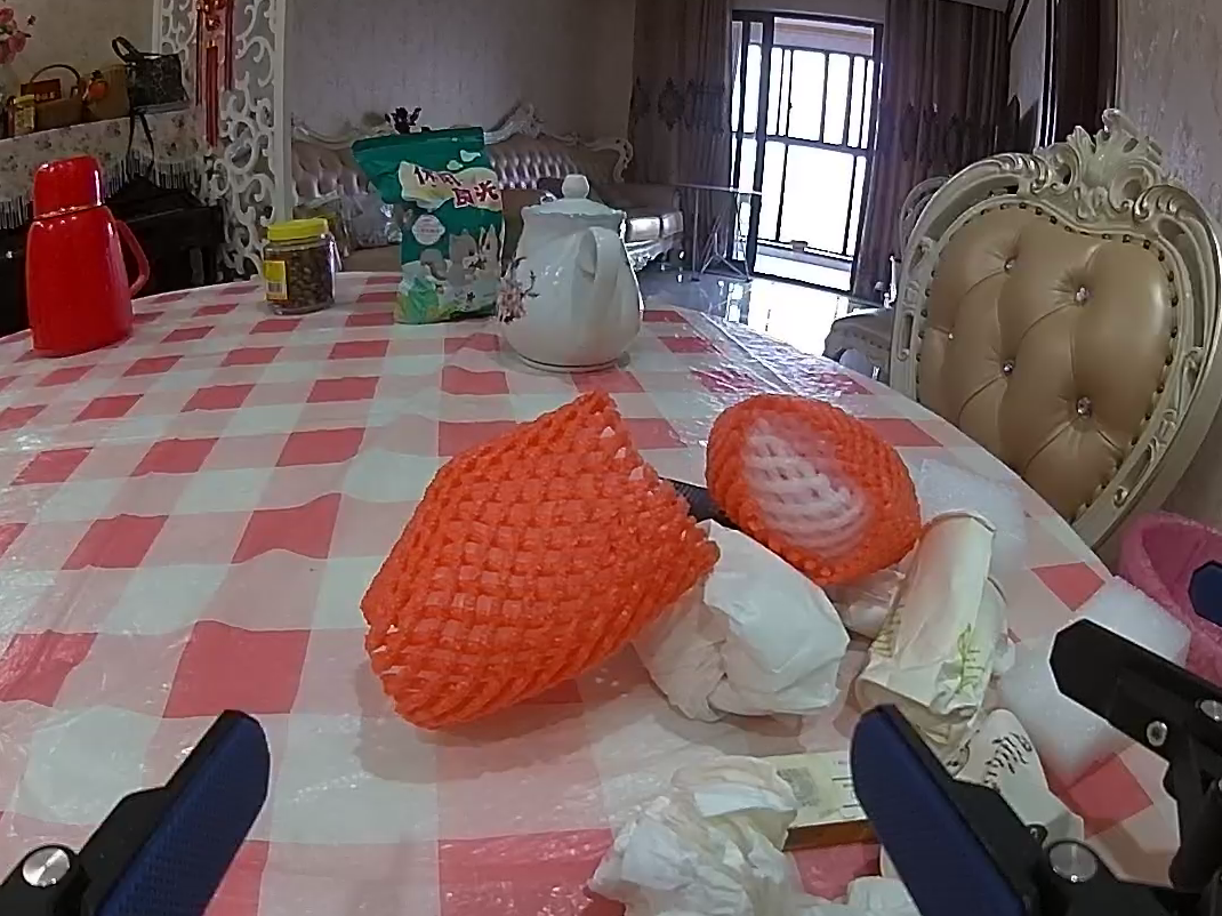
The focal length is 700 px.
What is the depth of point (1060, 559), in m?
0.36
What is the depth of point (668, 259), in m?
5.36
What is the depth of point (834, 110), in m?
4.56
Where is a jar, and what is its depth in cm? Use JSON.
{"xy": [300, 260], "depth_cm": 74.9}
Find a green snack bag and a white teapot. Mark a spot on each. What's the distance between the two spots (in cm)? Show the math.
Green snack bag: at (440, 177), depth ≈ 69.9 cm
White teapot: at (567, 312), depth ≈ 55.9 cm
Offset across the image ≈ 24.7 cm
Depth offset = 69.9 − 55.9 = 14.0 cm
Distance = √(offset across the image² + depth offset²) = √(24.7² + 14.0²) = 28.4 cm
